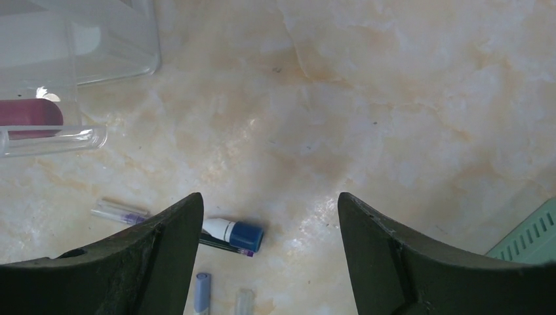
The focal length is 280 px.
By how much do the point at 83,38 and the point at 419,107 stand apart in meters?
0.228

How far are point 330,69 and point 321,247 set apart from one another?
5.75 inches

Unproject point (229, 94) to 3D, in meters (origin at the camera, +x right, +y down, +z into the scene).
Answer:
(-0.039, -0.052, 0.227)

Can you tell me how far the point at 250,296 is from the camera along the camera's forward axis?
0.811 feet

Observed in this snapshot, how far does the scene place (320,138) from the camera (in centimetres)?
22.7

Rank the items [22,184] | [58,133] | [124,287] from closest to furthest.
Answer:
[124,287] → [58,133] → [22,184]

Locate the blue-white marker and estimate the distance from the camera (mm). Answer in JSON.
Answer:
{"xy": [233, 232], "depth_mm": 225}

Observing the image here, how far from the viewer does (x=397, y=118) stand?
0.222m

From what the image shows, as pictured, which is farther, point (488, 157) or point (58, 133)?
point (488, 157)

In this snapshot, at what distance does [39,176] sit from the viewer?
0.245 meters

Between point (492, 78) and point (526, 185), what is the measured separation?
0.090 metres

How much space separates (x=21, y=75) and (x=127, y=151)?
0.088 metres

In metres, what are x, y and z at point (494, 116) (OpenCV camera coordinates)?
(0.168, -0.033, 0.217)

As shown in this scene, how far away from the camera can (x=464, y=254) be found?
0.072m

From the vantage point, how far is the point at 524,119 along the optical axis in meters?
0.216

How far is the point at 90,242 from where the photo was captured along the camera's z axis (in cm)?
25.1

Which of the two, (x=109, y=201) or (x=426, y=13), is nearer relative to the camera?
(x=426, y=13)

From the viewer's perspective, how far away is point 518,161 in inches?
8.69
